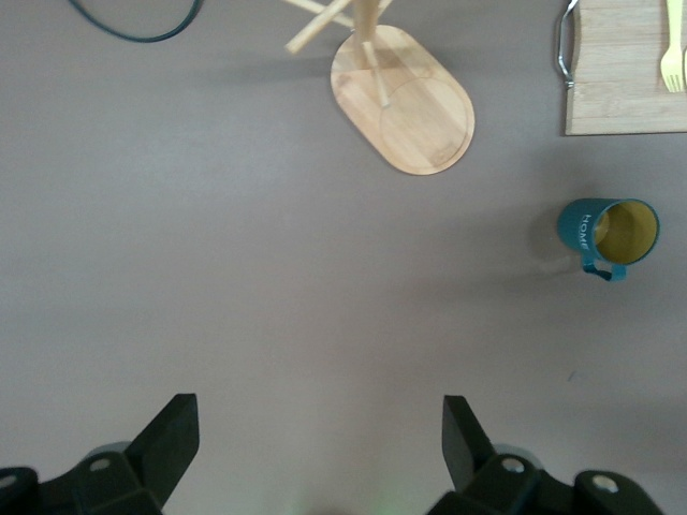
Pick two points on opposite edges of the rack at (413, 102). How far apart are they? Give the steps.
Real span ≈ 13.3 cm
Edge pixels: (340, 108), (417, 40)
Span in the image = sqrt((417 - 340)^2 + (108 - 40)^2) = 103 px
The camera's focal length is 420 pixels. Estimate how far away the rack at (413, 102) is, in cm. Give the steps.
Distance = focal length * real span / span in the image = 420 * 13.3 / 103 = 54.2 cm
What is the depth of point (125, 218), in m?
0.605
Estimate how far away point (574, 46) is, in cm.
54.5
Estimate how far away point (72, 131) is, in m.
0.584
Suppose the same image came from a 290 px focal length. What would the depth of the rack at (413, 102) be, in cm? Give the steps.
Distance = focal length * real span / span in the image = 290 * 13.3 / 103 = 37.4 cm
